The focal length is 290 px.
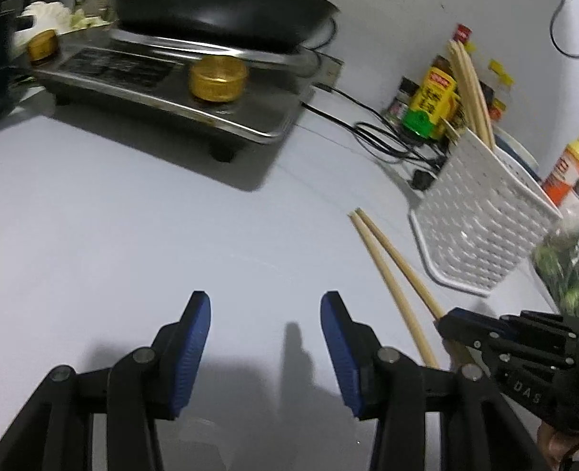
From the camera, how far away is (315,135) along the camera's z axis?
0.368 m

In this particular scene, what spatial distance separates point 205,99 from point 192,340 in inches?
6.26

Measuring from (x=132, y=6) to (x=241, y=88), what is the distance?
0.551 feet

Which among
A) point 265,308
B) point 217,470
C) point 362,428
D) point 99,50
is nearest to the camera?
point 217,470

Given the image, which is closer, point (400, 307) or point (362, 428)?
point (362, 428)

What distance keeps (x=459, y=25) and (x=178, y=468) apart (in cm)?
64.9

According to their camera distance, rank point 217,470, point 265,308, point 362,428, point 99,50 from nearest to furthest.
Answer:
1. point 217,470
2. point 362,428
3. point 265,308
4. point 99,50

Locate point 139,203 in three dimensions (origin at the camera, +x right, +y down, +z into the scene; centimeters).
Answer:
(-10.7, -2.2, 18.9)

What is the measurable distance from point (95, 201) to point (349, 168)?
0.265 metres

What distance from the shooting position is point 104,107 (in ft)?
0.757

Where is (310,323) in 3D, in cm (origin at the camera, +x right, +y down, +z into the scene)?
(1.3, 5.3, 17.0)

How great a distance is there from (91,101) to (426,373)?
333mm

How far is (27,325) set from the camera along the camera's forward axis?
101 millimetres

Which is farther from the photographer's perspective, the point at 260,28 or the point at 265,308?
the point at 260,28

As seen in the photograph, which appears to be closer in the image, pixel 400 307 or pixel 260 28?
pixel 400 307

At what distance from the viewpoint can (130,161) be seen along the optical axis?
0.216 metres

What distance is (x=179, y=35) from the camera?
0.732 ft

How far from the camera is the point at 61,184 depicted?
0.172 meters

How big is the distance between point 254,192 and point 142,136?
0.422 feet

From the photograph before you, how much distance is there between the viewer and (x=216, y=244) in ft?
0.617

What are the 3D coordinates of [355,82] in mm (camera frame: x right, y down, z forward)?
(150, -329, 565)

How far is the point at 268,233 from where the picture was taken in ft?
0.693

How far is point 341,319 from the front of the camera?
0.101m
